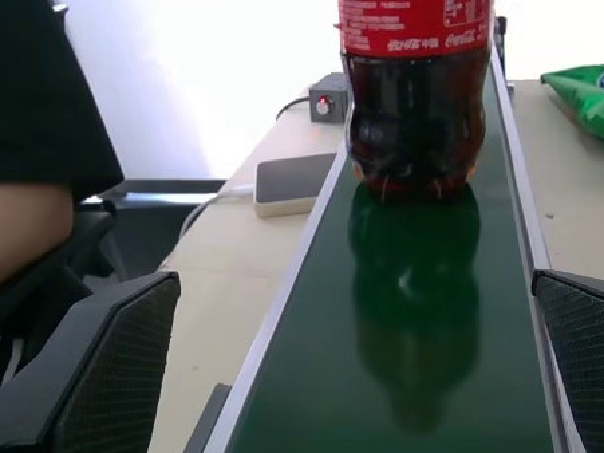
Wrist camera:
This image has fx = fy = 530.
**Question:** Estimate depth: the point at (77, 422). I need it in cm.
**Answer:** 6.1 centimetres from the camera.

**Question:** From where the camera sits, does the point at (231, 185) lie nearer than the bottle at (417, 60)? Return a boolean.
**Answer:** false

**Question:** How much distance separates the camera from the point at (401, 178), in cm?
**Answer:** 23.4 centimetres from the camera.

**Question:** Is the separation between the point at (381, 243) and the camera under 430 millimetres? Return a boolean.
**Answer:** true

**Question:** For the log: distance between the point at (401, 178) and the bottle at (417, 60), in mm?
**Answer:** The distance is about 52 millimetres.

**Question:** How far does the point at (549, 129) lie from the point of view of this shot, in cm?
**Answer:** Approximately 47.3 centimetres.

